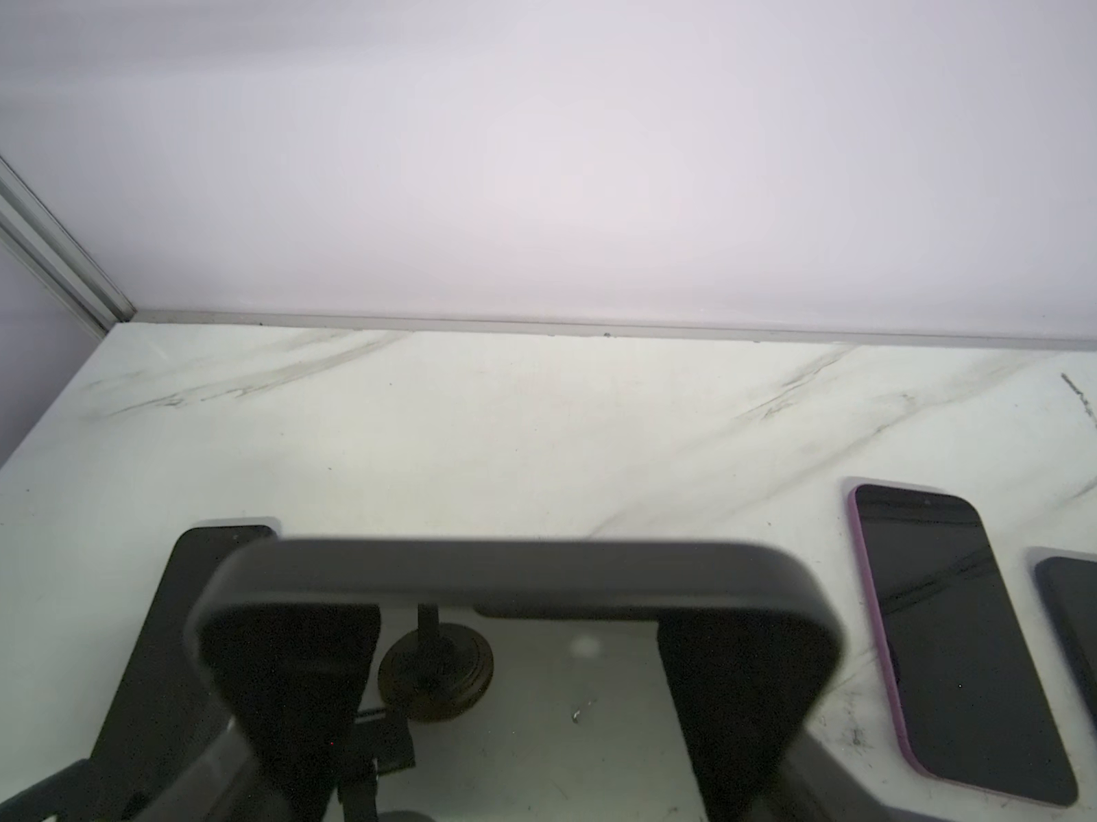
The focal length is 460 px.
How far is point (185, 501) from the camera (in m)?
0.347
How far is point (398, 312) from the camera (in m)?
0.467
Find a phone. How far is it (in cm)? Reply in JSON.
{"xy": [976, 729], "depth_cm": 23.5}
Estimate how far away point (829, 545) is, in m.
0.295
